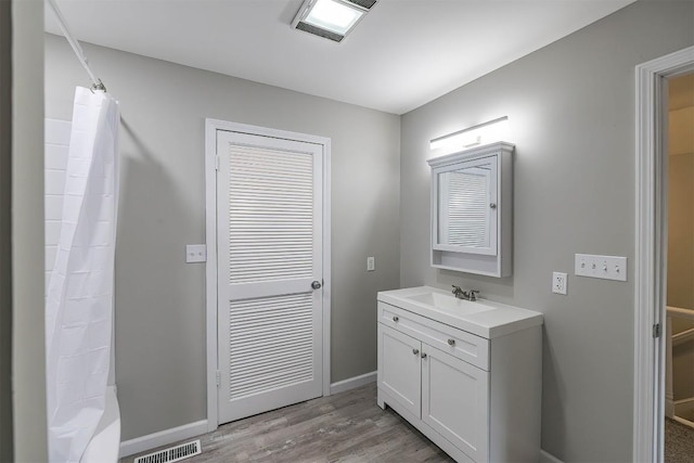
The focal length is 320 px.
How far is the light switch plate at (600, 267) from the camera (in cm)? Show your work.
Endpoints: (574, 265), (626, 270)
True size ≈ 27.4 cm
Size in the image = √((626 − 574)² + (270 − 265)²) = 52 px
Distance = focal length × true size / size in the image = 320 × 27.4 / 52 = 168.6 cm
